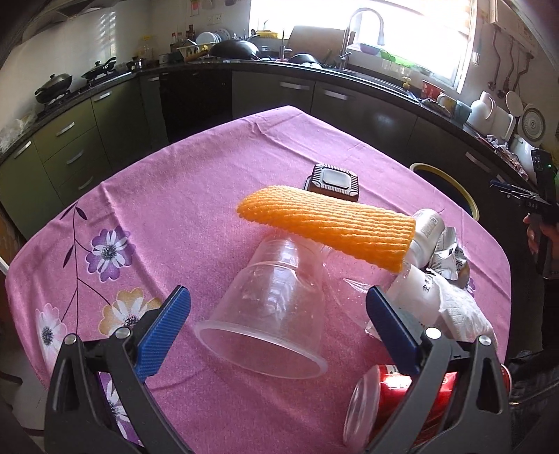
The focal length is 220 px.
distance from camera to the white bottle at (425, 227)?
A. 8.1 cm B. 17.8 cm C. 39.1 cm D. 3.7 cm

B.

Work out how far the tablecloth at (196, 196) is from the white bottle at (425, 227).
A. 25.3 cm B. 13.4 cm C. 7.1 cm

A.

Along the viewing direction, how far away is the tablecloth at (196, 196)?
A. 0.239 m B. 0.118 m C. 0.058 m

A.

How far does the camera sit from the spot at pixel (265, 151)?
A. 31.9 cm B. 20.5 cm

A.

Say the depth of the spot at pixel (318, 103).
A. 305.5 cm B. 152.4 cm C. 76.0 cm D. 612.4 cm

C.

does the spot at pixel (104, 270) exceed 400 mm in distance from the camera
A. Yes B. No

B.

